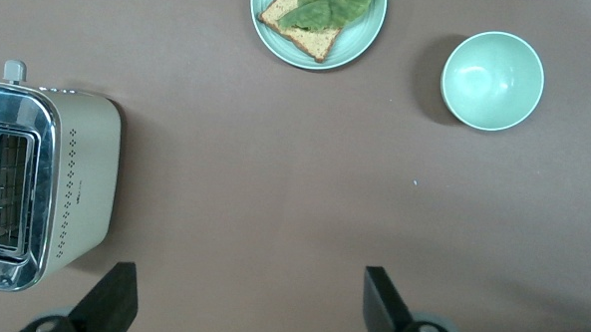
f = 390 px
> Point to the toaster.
<33, 186>
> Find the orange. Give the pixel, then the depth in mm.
orange not visible
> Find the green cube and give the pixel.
green cube not visible
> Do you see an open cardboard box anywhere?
nope
